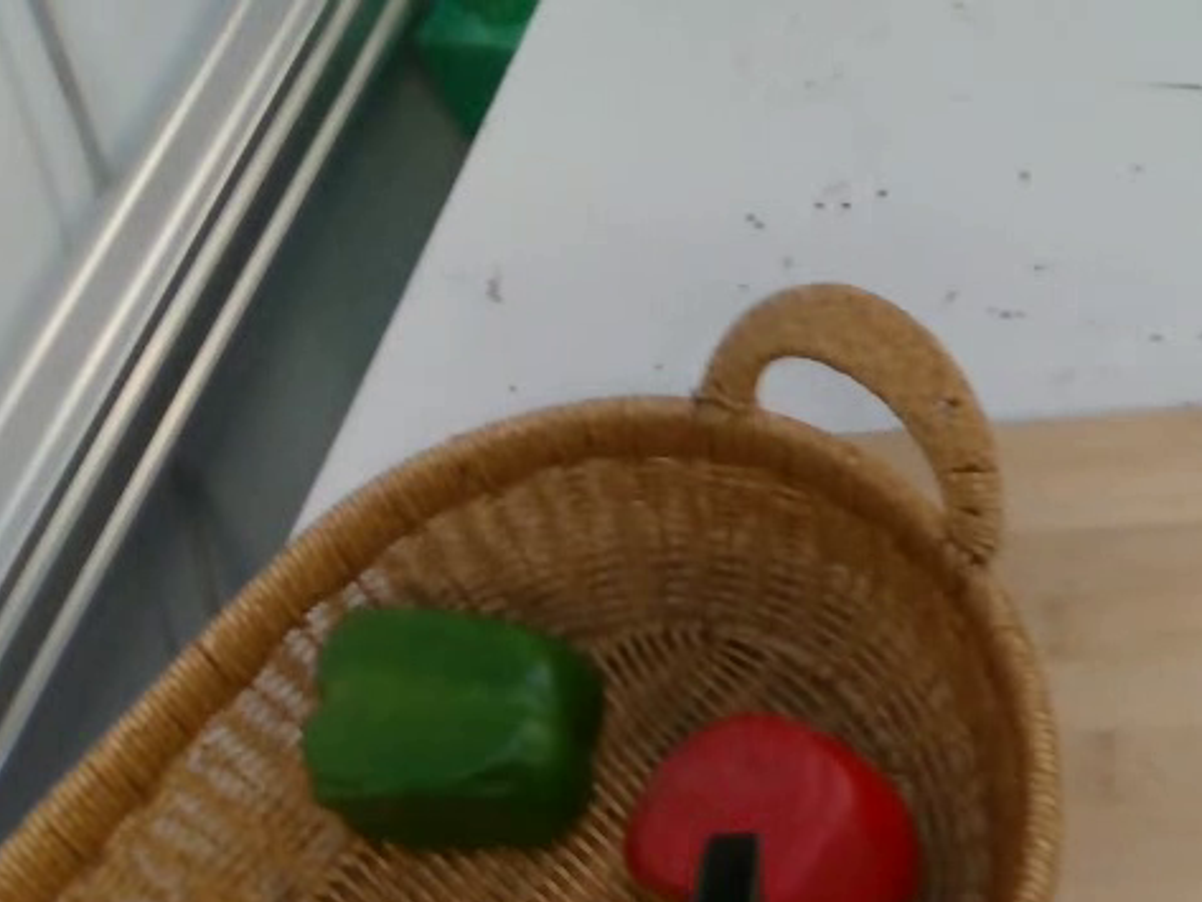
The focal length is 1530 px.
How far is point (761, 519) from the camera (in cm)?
49.4
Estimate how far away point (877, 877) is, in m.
0.42
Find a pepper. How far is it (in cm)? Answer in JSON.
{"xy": [451, 730], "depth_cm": 44.7}
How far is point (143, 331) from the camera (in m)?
0.69
